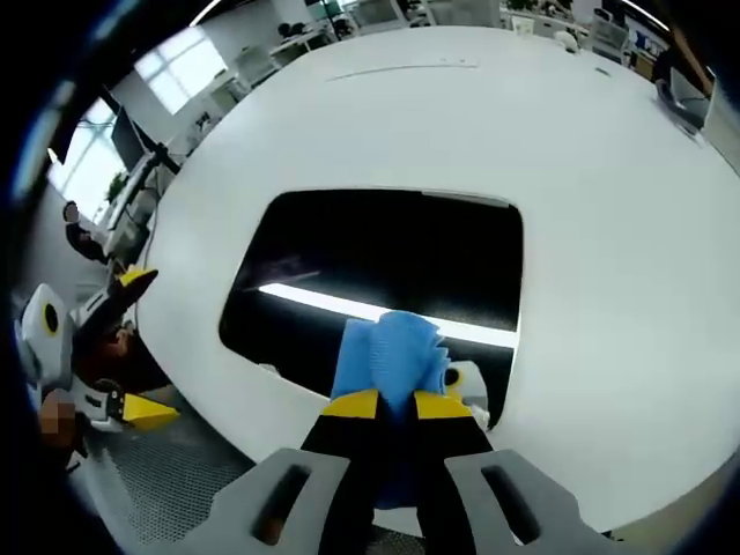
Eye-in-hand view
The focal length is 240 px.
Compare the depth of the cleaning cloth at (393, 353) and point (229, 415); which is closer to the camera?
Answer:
The cleaning cloth at (393, 353).
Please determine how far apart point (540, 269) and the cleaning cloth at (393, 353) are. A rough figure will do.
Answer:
109 millimetres.
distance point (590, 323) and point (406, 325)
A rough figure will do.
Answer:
121 millimetres.
